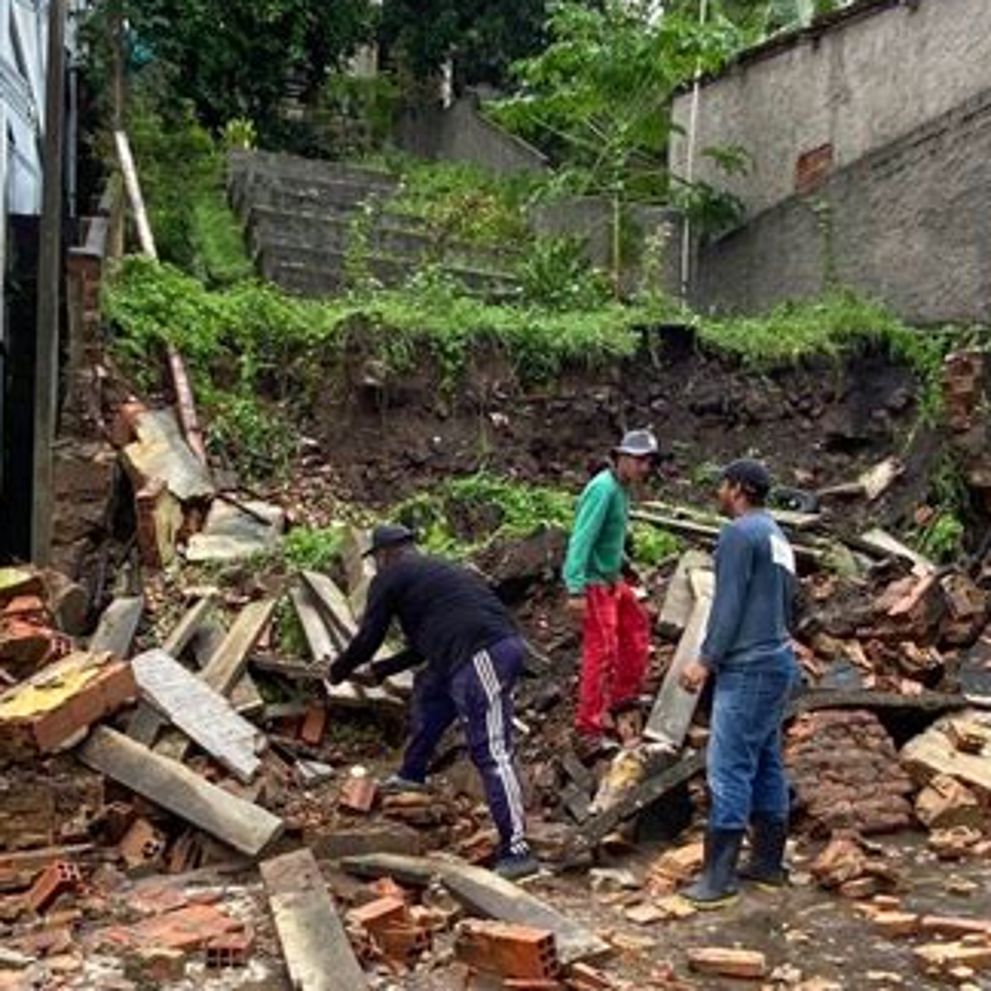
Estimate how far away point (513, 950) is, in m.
5.105
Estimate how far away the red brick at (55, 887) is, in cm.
596.1
